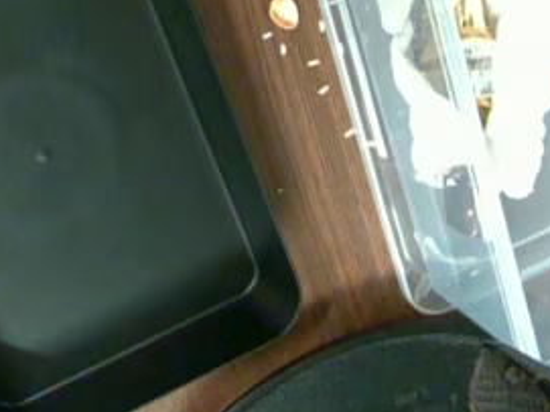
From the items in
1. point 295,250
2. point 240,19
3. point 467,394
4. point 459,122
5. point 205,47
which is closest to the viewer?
point 459,122

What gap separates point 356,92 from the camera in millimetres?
388

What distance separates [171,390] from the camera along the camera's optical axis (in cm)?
36.3

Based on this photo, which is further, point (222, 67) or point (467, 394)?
point (467, 394)

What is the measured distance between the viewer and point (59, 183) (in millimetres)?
338

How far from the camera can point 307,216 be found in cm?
39.9

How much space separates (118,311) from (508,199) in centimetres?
25.2

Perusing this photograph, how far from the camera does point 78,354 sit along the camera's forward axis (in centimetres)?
36.7

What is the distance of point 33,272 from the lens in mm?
345

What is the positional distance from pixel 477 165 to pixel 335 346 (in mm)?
164

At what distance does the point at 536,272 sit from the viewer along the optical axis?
453mm

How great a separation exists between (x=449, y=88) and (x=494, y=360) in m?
0.210

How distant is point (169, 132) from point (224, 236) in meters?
0.069

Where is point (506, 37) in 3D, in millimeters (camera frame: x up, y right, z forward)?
(94, 126, 385)

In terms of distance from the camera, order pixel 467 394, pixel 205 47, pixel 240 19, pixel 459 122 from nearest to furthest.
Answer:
1. pixel 459 122
2. pixel 205 47
3. pixel 240 19
4. pixel 467 394

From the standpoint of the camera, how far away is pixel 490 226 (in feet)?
1.039

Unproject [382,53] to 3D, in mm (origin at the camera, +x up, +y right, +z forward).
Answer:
(82, 56, 365)

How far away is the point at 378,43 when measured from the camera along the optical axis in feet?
1.195

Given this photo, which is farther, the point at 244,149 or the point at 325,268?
the point at 325,268

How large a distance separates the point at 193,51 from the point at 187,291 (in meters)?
0.137

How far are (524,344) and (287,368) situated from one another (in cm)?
13.5

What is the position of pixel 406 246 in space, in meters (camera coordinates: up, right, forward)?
(-0.024, 0.078, 0.425)

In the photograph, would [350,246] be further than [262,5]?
Yes
